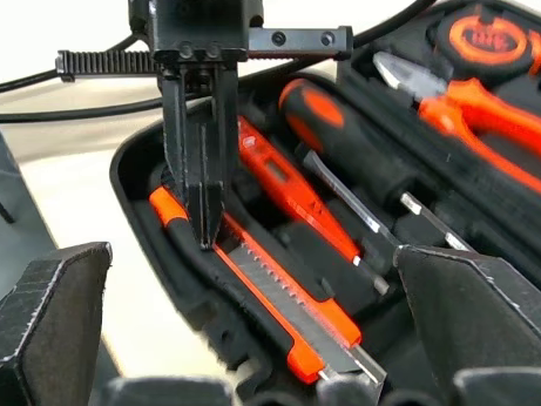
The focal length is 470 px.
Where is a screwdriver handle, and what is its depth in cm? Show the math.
Position in the image: (326, 123)
Opposite edges: (326, 162), (364, 119)
Size in the image = √((364 - 326)² + (162 - 119)²) = 57 px
Actual size ≈ 3.1 cm
Depth = focal length × actual size / size in the image = 470 × 3.1 / 57 = 25.6 cm
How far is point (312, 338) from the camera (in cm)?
18.1
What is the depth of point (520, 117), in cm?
23.9
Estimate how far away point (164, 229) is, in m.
0.217
